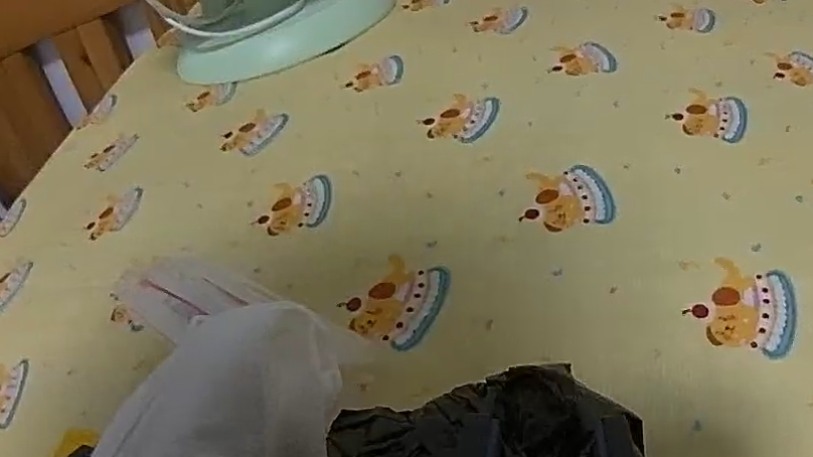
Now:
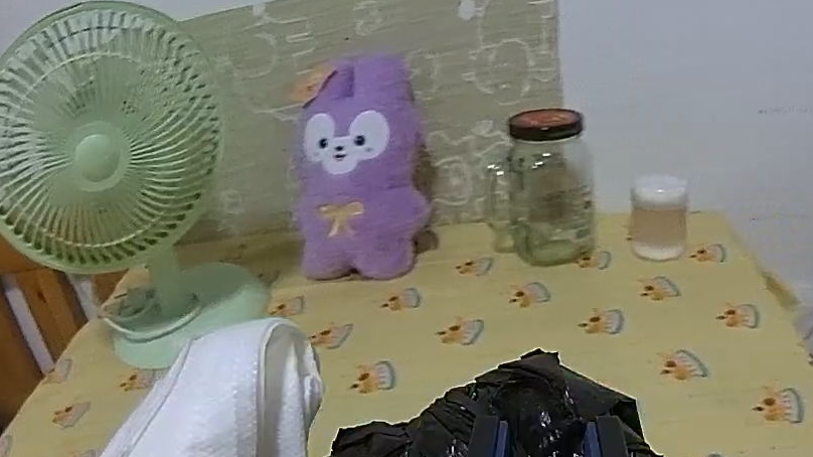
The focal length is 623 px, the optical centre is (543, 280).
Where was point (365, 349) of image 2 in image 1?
[558, 33]
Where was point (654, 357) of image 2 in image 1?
out of view
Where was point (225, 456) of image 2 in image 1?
moved
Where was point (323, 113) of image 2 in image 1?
out of view
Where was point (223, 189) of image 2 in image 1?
out of view
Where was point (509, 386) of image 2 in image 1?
on the gripper
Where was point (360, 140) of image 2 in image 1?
out of view
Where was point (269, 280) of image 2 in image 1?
out of view
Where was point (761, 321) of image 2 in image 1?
out of view
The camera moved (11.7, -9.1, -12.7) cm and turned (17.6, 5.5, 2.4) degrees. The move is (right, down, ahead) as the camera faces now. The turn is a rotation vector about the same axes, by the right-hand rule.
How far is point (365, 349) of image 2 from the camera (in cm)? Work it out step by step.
Match in image 1: (558, 33)
Lens distortion: too large to triangulate
Estimated depth ≈ 50.5 cm
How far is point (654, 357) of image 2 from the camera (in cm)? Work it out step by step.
Match in image 1: out of view, so can't triangulate
Estimated depth ≈ 47.1 cm
